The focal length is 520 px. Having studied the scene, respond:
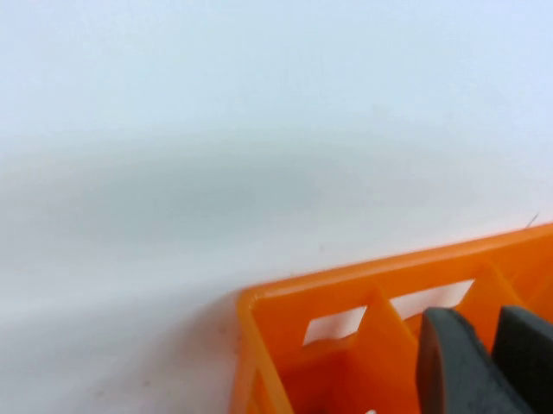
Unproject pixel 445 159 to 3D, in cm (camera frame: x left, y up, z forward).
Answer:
(-7.9, 2.5, 24.0)

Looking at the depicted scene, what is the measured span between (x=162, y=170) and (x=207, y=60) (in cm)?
4.4

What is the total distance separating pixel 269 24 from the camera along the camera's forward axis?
16.6 cm

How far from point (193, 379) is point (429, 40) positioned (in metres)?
0.218

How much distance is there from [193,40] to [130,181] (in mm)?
56

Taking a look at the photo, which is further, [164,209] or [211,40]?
[164,209]

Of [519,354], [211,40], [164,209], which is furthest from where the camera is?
[164,209]

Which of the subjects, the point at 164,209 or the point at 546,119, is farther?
the point at 546,119

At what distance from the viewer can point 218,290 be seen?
9.86 inches

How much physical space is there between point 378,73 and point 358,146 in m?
0.032

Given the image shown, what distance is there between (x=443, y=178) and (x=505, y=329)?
15.2 centimetres

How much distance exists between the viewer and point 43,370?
24.7cm

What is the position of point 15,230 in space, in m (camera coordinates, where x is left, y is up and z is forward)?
(0.091, -0.006, 0.185)

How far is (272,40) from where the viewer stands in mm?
170

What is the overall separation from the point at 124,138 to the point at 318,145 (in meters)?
0.075

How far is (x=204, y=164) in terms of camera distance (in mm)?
194

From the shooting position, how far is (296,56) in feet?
0.580

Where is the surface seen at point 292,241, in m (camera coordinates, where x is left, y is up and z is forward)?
(-0.009, -0.012, 0.242)

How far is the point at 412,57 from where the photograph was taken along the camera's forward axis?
194mm

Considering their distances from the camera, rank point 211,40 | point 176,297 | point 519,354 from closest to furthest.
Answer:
point 519,354, point 211,40, point 176,297

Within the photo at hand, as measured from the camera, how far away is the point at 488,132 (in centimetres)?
23.8

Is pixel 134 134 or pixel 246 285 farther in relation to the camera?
pixel 246 285

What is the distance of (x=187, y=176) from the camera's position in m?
0.195
